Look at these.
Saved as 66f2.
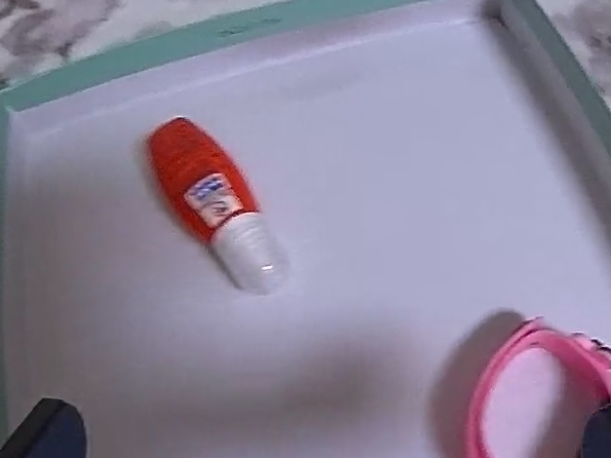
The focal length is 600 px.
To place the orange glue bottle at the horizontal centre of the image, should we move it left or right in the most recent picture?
right
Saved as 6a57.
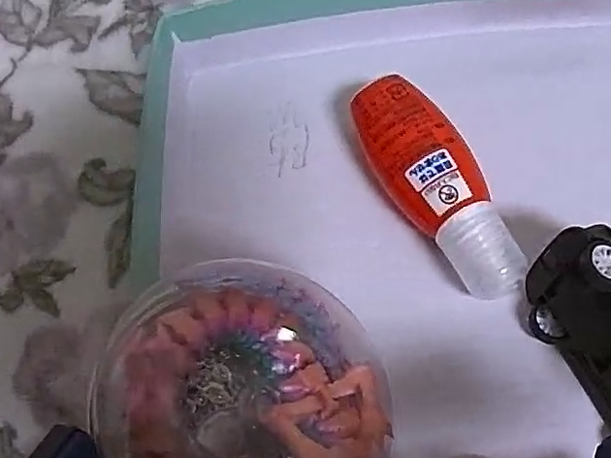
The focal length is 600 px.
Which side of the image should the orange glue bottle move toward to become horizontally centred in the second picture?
left
